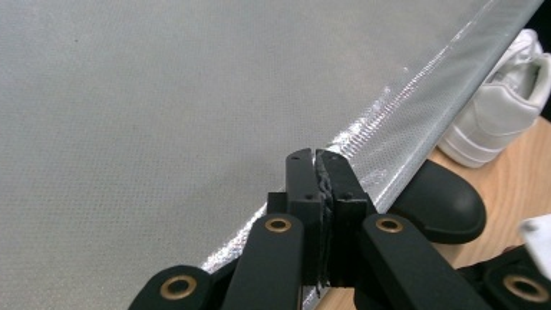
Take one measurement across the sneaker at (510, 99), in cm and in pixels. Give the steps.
Physical span ≈ 16.4 cm
Edges: (462, 163), (546, 53)
Apparent span = √((546 − 462)² + (163 − 53)²) = 138 px
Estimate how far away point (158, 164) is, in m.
0.119
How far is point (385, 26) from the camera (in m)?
0.179
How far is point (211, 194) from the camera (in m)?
0.116
